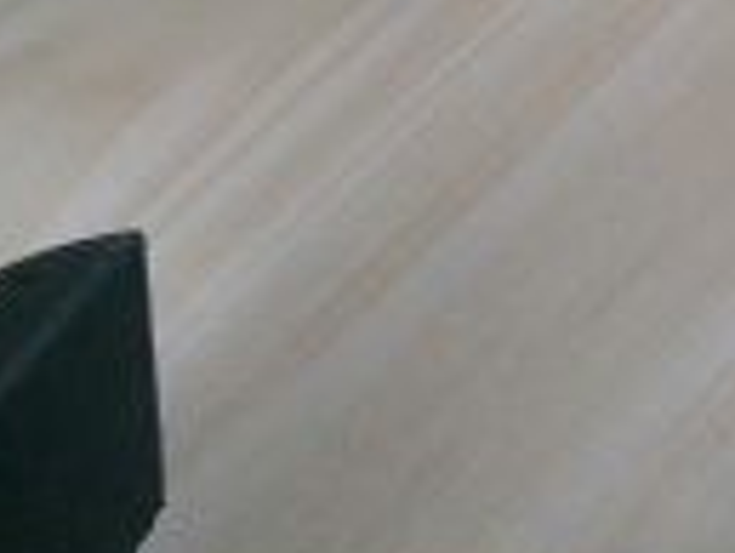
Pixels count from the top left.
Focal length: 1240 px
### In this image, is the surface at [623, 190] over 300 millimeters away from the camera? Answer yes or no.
no

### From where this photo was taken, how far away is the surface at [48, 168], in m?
roughly 0.189 meters

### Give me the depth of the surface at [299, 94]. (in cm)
roughly 19.3 centimeters

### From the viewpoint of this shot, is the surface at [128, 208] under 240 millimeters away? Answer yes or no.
yes

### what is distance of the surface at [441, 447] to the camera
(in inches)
roughly 6.6 inches

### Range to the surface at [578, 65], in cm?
roughly 19.4 centimeters

